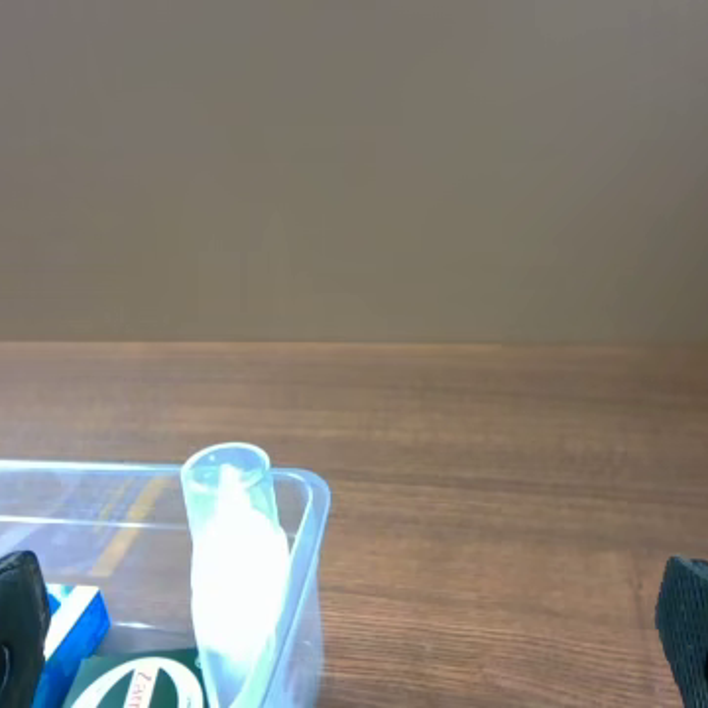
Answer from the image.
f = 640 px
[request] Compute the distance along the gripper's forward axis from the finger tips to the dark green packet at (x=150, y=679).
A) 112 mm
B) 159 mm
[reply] A) 112 mm
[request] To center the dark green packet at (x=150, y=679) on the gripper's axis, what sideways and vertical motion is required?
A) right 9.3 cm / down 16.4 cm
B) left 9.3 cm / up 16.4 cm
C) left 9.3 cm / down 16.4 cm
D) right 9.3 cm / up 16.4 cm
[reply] C) left 9.3 cm / down 16.4 cm
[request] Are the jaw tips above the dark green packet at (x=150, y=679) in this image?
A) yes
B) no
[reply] A) yes
